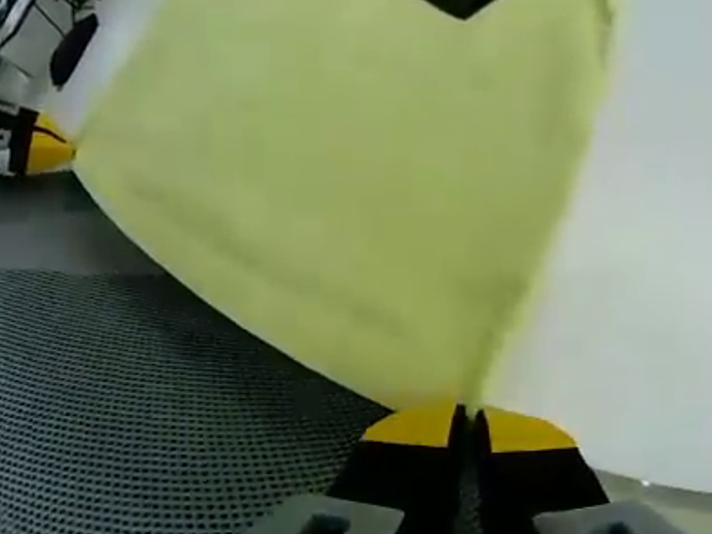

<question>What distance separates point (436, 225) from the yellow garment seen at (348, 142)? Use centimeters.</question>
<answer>approx. 5.5 cm</answer>
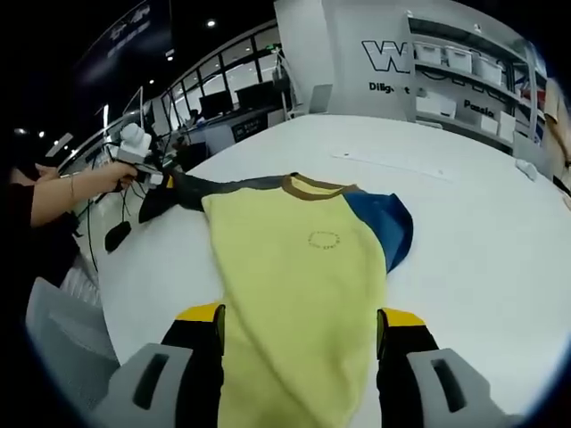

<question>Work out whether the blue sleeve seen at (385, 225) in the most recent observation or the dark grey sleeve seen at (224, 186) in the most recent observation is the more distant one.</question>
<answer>the dark grey sleeve</answer>
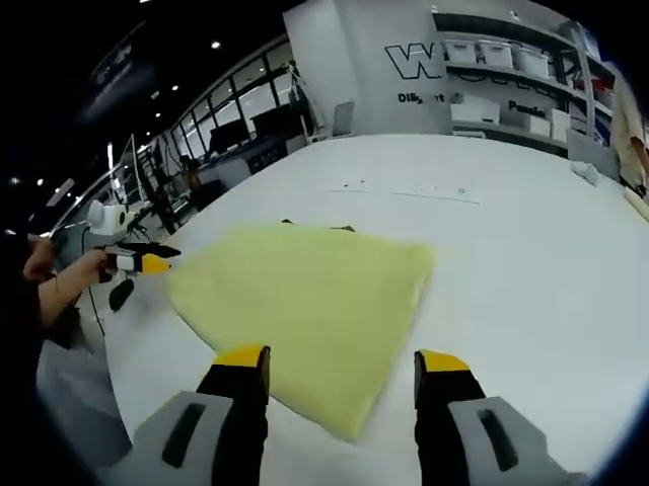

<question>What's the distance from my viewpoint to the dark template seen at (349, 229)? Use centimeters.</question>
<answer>approx. 29.3 cm</answer>
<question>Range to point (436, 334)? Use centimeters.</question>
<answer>approx. 15.4 cm</answer>
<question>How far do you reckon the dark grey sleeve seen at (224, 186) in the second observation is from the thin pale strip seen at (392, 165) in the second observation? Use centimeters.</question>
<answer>approx. 36.7 cm</answer>
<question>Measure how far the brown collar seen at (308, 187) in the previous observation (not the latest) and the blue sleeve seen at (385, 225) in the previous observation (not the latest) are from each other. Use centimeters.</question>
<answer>approx. 15.9 cm</answer>
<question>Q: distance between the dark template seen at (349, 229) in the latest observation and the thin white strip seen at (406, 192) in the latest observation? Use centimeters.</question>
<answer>approx. 14.1 cm</answer>
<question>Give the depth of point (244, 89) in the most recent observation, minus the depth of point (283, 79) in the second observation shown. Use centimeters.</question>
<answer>92.4 cm</answer>
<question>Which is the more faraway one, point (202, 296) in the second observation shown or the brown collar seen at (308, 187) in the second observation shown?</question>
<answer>the brown collar seen at (308, 187) in the second observation shown</answer>
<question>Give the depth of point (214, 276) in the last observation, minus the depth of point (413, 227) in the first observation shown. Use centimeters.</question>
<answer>13.8 cm</answer>
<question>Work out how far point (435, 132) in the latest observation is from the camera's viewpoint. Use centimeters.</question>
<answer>approx. 192.8 cm</answer>
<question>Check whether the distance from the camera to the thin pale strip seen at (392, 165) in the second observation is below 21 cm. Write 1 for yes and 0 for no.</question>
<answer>0</answer>
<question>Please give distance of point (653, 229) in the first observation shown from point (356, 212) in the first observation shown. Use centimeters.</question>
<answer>approx. 11.8 cm</answer>
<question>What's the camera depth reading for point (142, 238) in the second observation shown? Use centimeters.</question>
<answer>approx. 30.2 cm</answer>
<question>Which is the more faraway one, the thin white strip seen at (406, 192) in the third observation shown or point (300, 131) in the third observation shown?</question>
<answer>point (300, 131) in the third observation shown</answer>
